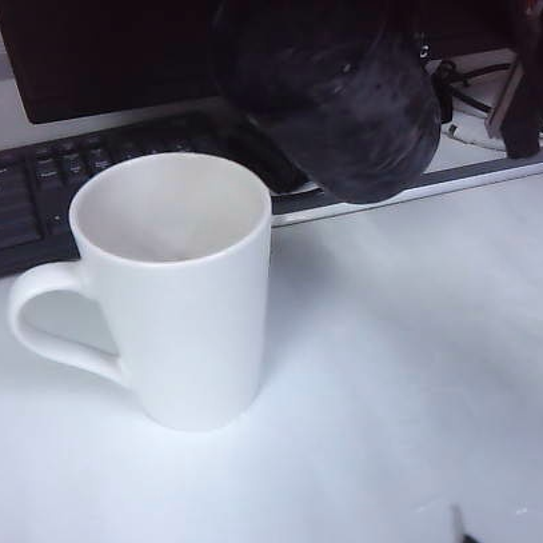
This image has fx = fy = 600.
<question>Trimming the image from the top edge downward, which of the black cup at 331,80 or the white cup at 178,287 stays visible longer? Return JSON.</question>
<answer>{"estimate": "the white cup"}</answer>
<question>In pixel coordinates where y counts downward from the top row, which of the white cup at 178,287 or the black cup at 331,80 has the larger y value? Return JSON.</question>
<answer>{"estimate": "the white cup"}</answer>
<question>To set a cup at the far right of the pair in the image, next to which object should it go, the black cup at 331,80 or the white cup at 178,287? Return JSON.</question>
<answer>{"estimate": "the black cup"}</answer>
<question>If I poke the right side of the black cup at 331,80, as seen in the image, does it move closer to the white cup at 178,287? Return JSON.</question>
<answer>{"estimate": "yes"}</answer>
